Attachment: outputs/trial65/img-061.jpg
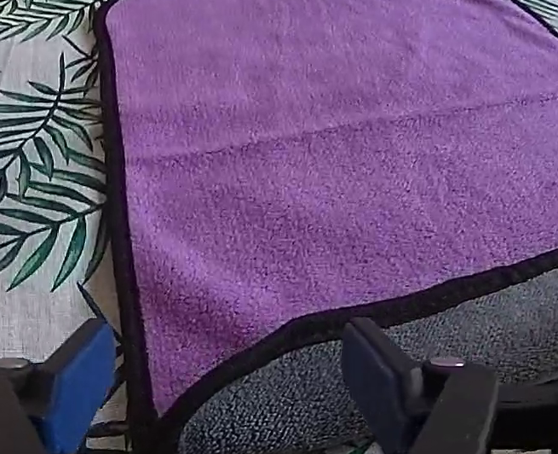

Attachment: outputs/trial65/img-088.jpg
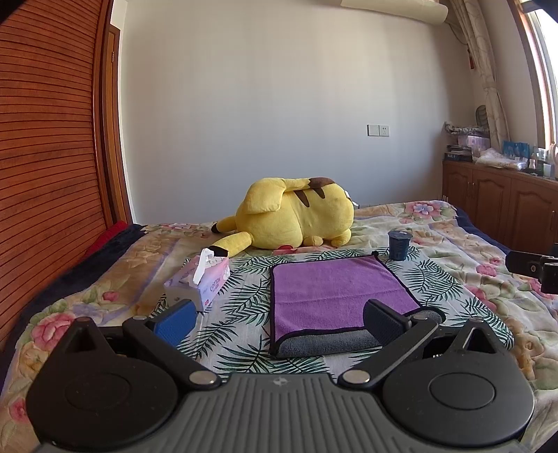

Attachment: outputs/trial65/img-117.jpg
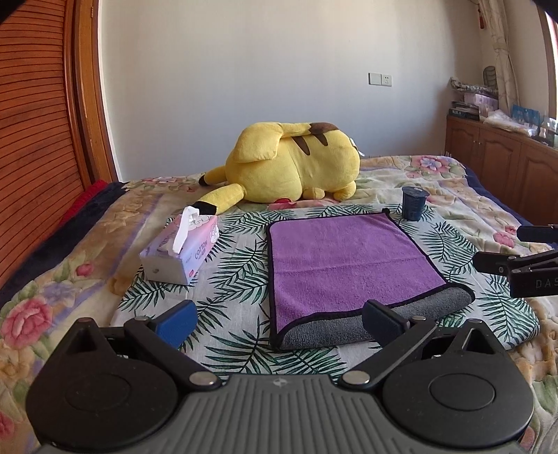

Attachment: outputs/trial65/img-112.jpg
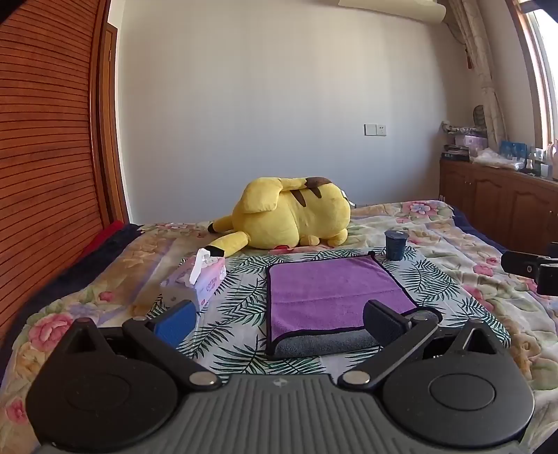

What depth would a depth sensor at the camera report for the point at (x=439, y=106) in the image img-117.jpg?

About 1429 mm

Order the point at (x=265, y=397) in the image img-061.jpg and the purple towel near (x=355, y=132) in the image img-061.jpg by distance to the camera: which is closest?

The point at (x=265, y=397) in the image img-061.jpg

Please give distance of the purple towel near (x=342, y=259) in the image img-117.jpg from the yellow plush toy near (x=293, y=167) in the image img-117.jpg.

About 334 mm

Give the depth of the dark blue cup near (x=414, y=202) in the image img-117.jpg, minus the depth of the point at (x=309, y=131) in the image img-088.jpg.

-1115 mm

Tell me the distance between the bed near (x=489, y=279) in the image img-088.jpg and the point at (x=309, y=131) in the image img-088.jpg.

About 1443 mm

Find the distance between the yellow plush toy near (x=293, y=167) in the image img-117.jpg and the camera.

About 663 mm

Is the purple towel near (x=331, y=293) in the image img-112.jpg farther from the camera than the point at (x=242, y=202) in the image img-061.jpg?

Yep

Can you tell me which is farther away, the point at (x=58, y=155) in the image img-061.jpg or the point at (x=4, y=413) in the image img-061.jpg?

The point at (x=58, y=155) in the image img-061.jpg

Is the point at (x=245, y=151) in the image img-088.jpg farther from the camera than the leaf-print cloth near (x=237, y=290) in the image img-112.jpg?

Yep

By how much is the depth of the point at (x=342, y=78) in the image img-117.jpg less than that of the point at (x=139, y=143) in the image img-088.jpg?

239 mm

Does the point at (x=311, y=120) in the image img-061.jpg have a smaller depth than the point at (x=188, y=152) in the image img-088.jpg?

Yep

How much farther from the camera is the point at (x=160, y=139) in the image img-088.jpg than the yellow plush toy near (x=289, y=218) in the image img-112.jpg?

832 mm

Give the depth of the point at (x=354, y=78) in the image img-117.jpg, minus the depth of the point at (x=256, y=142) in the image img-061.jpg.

1087 mm

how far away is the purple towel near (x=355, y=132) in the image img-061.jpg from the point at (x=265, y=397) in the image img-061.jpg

About 150 mm

